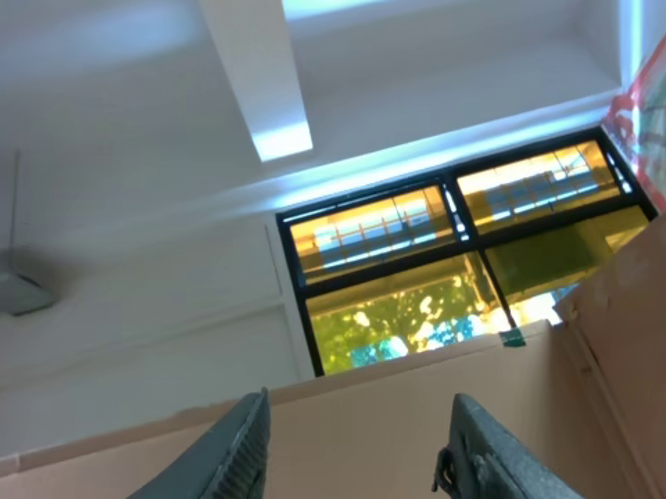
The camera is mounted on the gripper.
What distance separates the spot at (28,45) from the camera? (in meters)
Answer:
1.97 m.
Estimate how far from the lens the spot at (296,372) is. (in meters)
Answer:
2.43 m.
If I'm looking through this camera, how far away is the spot at (300,277)? (in meters)
Answer:
2.63 m.
Guess how far the spot at (480,110) is from the lens. (in meters)
Answer:
2.45 m.
From this vantage point, how far off is the spot at (457,191)? (in meters)
Answer:
2.70 m.
What is the direct line distance between the spot at (28,45) and the spot at (457,191)? (in meters)
Answer:
2.24 m.
